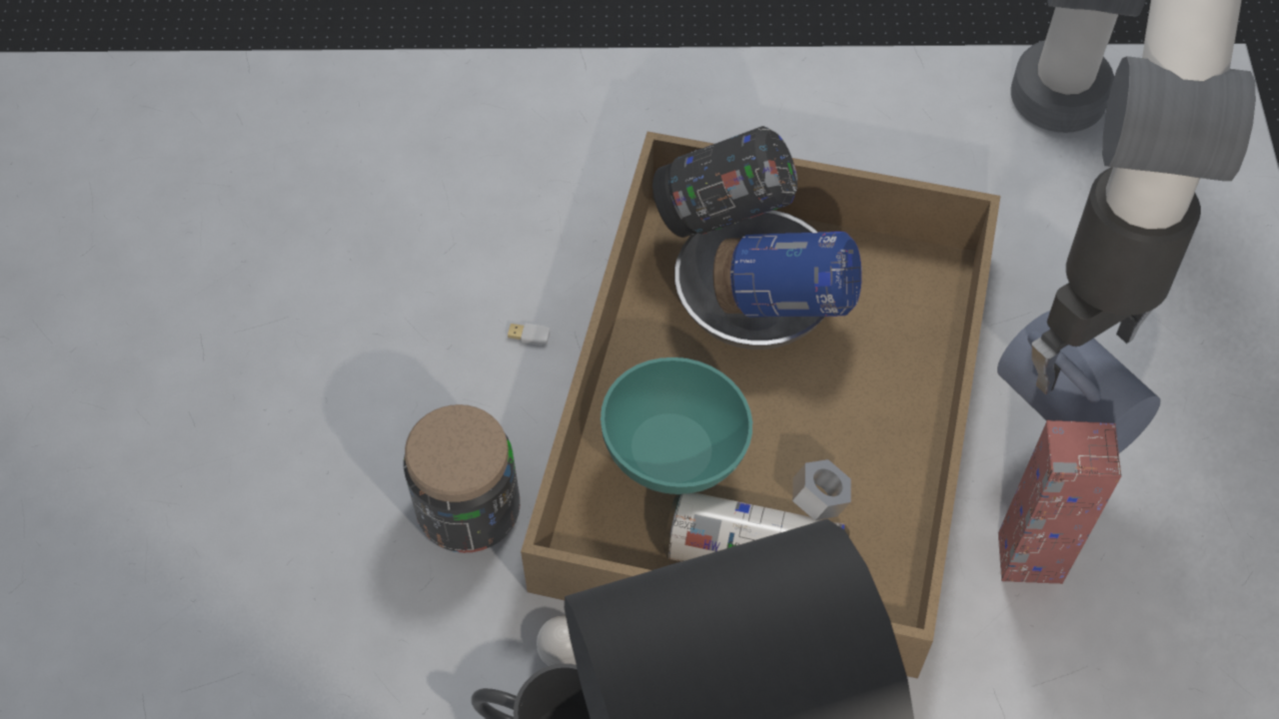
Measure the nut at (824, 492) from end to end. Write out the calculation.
True size ≈ 4.3 cm
Opposite edges: (799, 471), (843, 509)
Apparent size = √((843 − 799)² + (509 − 471)²) = 58 px
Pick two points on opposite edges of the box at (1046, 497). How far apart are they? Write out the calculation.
True size ≈ 5.9 cm
Opposite edges: (1019, 485), (1097, 519)
Apparent size = √((1097 − 1019)² + (519 − 485)²) = 85 px
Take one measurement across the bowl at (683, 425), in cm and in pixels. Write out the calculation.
True size ≈ 11.5 cm
Opposite edges: (602, 425), (751, 425)
Apparent size = 751 − 602 = 149 px
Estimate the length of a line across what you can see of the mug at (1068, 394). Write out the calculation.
True size ≈ 6.6 cm
Opposite edges: (1046, 420), (1108, 351)
Apparent size = √((1108 − 1046)² + (420 − 351)²) = 93 px
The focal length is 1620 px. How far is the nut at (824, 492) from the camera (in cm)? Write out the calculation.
Distance from the camera = focal length × true size / apparent size = 1620 × 4.3 / 58 = 120.1 cm
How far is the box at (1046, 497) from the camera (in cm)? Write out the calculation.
Distance from the camera = focal length × true size / apparent size = 1620 × 5.9 / 85 = 112.4 cm
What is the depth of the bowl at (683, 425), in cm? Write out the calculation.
Distance from the camera = focal length × true size / apparent size = 1620 × 11.5 / 149 = 125.0 cm
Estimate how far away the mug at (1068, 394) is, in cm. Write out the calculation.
Distance from the camera = focal length × true size / apparent size = 1620 × 6.6 / 93 = 115.0 cm
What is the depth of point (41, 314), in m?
1.367
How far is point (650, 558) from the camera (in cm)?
124.4
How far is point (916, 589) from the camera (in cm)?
123.0
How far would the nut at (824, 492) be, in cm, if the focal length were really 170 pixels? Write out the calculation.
Distance from the camera = focal length × true size / apparent size = 170 × 4.3 / 58 = 12.6 cm
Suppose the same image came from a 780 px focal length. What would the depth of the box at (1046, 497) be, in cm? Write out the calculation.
Distance from the camera = focal length × true size / apparent size = 780 × 5.9 / 85 = 54.1 cm
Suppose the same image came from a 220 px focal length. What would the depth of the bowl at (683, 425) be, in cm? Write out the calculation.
Distance from the camera = focal length × true size / apparent size = 220 × 11.5 / 149 = 17.0 cm
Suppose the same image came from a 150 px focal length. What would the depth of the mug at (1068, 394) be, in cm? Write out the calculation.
Distance from the camera = focal length × true size / apparent size = 150 × 6.6 / 93 = 10.6 cm
